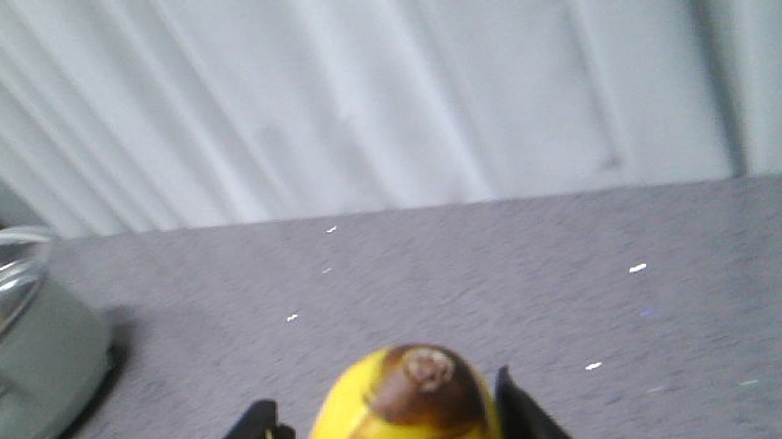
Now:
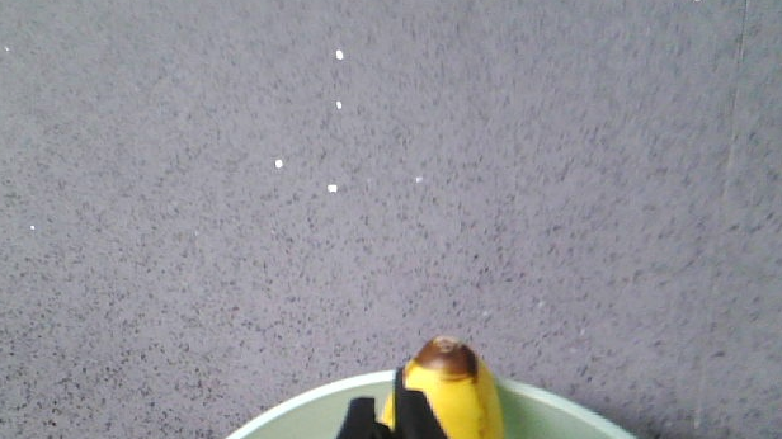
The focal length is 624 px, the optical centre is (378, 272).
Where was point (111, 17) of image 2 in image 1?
[413, 241]
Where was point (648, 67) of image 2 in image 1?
out of view
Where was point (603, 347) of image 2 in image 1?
out of view
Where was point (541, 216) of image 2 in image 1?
out of view
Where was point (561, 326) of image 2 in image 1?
out of view
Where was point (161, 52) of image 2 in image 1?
[463, 268]
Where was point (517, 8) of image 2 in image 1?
out of view
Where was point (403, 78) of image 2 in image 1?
[712, 283]
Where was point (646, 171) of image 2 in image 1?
out of view
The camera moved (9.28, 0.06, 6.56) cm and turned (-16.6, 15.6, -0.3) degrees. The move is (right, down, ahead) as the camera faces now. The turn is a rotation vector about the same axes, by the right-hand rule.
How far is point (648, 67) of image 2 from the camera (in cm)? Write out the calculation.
Same point in image 1: out of view, so can't triangulate
Depth by eye ≈ 35.9 cm
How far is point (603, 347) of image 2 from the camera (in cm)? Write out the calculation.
Same point in image 1: out of view, so can't triangulate
Depth by eye ≈ 28.4 cm
